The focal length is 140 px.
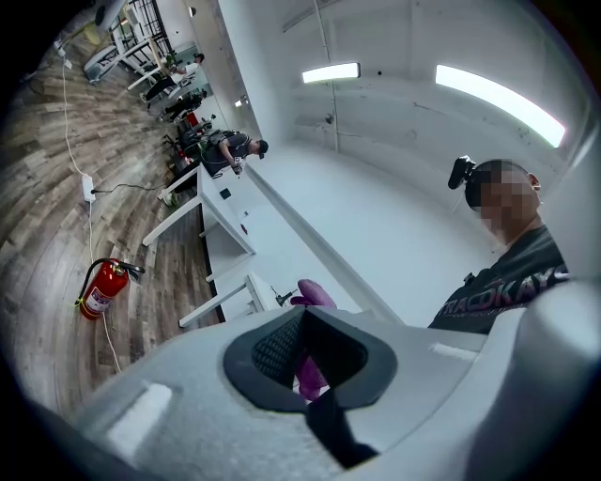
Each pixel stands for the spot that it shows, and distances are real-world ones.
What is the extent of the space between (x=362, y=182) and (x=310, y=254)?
4.201 feet

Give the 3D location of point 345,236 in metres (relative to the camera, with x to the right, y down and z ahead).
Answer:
(0.438, -0.011, 1.444)

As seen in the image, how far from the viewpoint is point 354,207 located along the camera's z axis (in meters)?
1.65

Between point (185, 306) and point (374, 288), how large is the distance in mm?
1642

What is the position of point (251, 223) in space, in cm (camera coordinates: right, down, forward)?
(-76.3, -21.0, 202.5)

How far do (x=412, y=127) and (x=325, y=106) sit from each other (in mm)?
1667

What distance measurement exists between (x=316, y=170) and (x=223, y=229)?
1796 millimetres

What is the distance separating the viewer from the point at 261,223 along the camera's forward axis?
1.98 m

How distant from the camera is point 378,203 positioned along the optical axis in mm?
1616

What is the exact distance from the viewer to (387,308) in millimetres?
1012

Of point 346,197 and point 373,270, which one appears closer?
point 373,270

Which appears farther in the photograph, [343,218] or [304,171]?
[304,171]

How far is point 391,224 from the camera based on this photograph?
4.655 ft

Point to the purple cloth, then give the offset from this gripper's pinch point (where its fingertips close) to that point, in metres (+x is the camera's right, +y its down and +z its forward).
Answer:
(314, 292), offset (0.006, 0.018, 0.066)

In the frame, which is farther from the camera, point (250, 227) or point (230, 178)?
point (230, 178)

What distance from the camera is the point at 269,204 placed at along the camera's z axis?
7.193ft

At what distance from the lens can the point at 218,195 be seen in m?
1.46

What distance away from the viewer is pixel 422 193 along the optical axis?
1574mm
